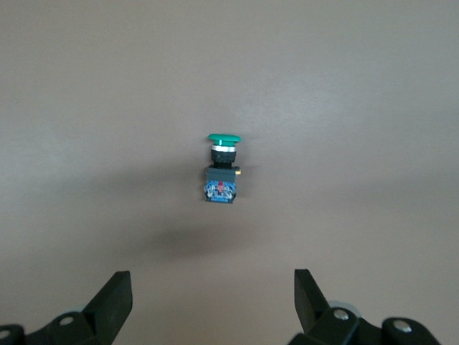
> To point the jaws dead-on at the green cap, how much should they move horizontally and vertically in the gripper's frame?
right 0.0 inches, then up 3.1 inches
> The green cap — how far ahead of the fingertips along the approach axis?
6.2 inches
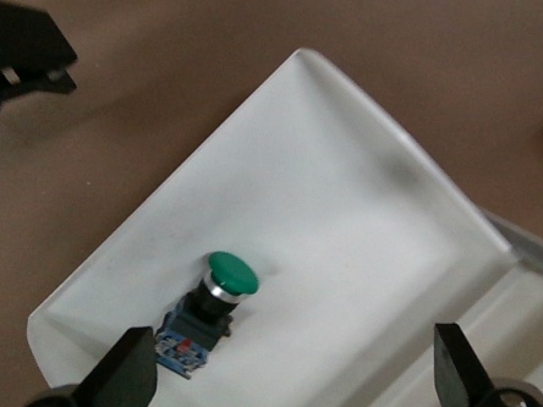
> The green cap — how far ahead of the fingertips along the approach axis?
5.6 inches
